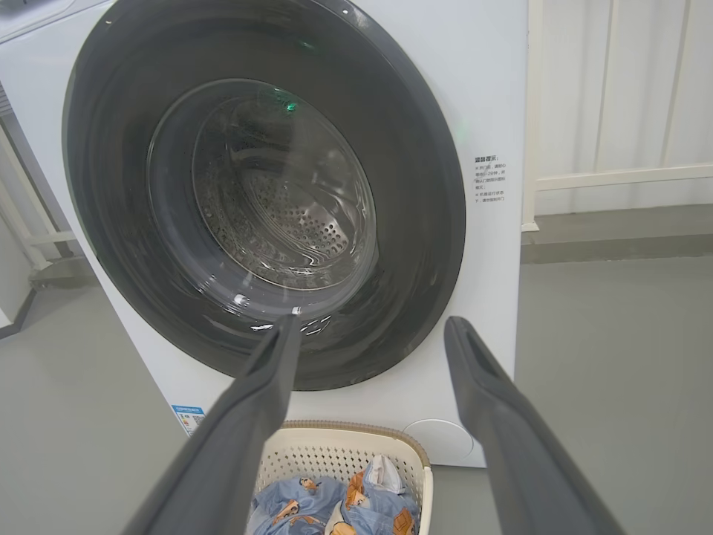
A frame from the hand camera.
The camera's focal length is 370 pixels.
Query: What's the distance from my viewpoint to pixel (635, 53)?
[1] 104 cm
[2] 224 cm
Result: [1] 104 cm
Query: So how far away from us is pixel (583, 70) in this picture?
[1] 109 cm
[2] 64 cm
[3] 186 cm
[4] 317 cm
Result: [1] 109 cm
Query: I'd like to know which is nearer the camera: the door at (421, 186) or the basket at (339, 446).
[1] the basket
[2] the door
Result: [2] the door
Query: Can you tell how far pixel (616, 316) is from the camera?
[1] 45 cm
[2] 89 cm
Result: [2] 89 cm
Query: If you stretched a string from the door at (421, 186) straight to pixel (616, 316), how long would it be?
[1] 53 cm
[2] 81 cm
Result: [2] 81 cm
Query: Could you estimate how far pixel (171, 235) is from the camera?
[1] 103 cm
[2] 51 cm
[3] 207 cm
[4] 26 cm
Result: [2] 51 cm
